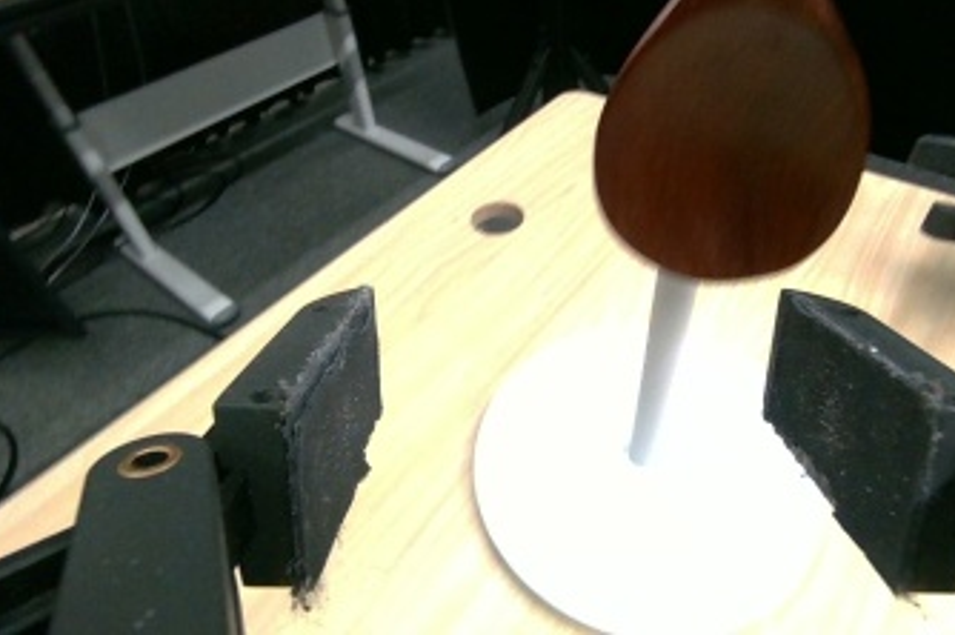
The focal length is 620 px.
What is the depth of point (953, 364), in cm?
43.1
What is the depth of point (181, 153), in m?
2.08
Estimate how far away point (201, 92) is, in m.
1.67
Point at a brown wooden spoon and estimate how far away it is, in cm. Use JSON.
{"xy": [733, 133], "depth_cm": 18.5}
